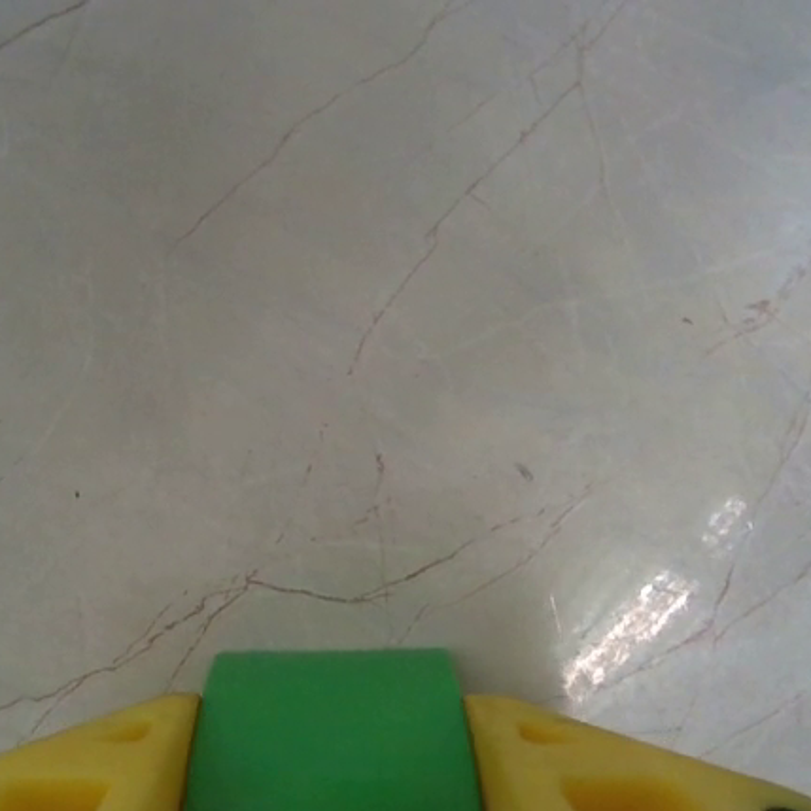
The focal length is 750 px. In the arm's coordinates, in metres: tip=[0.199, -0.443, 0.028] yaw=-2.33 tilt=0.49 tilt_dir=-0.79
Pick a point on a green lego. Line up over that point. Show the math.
Green lego: at (329, 776)
Where the gripper would land: (334, 737)
Error right in the picture ≈ -0.001 m
Error up in the picture ≈ -0.001 m
Picture right, in the arm's axes = (cos(yaw), sin(yaw)) = (cos(-2.33), sin(-2.33)) = (-0.688, -0.725)
Picture up, in the arm's axes = (-sin(yaw), cos(yaw)) = (0.725, -0.688)
Move = error right × picture right + error up × picture up = -0.001 × (-0.688, -0.725) + (-0.001) × (0.725, -0.688) = (0.000, 0.001) m
Target = tip + move = (0.199, -0.443) + (0.000, 0.001) = (0.199, -0.442) m
Distance to move = √(0.000² + 0.001²) = 0.001 m
Already lined up (within 0.02 m)? 0.001 < 0.02, so yes
